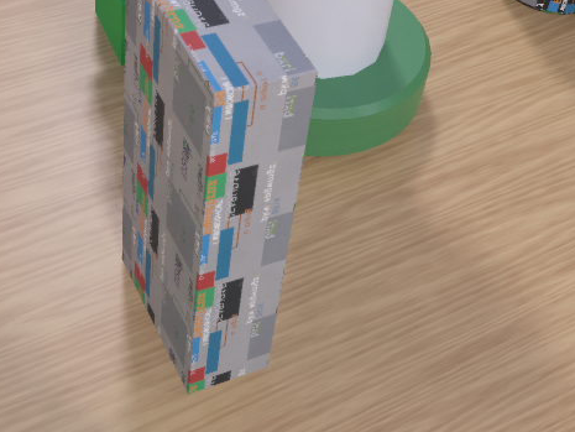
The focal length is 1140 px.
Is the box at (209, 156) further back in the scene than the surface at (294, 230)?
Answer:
no
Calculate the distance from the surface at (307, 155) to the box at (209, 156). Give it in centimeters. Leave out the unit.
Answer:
21.8
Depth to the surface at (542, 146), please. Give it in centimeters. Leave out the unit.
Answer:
64.5
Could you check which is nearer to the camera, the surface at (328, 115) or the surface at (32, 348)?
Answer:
surface at (32, 348)
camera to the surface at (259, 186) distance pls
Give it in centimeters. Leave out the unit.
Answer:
42.2
